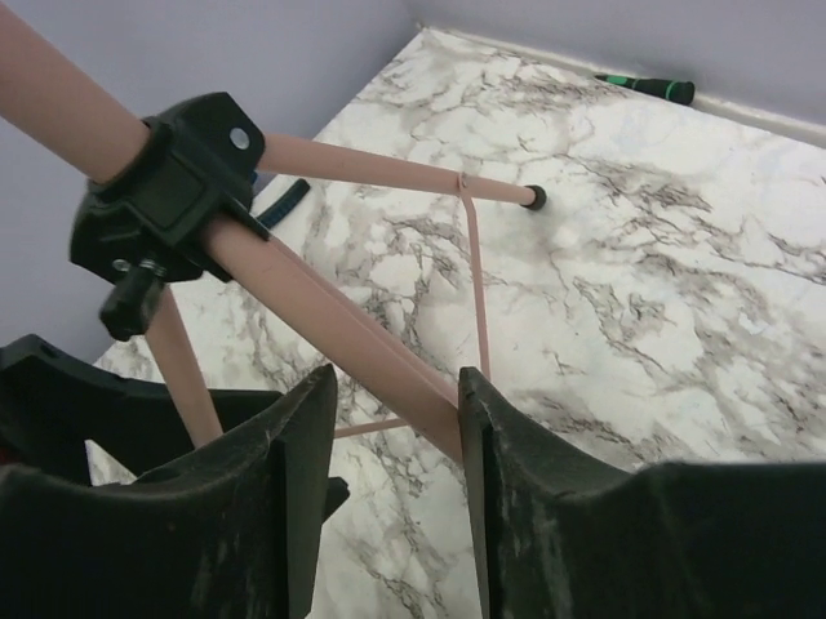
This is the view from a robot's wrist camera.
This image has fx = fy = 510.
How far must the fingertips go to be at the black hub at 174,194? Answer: Approximately 9 cm
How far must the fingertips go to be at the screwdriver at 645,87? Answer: Approximately 39 cm
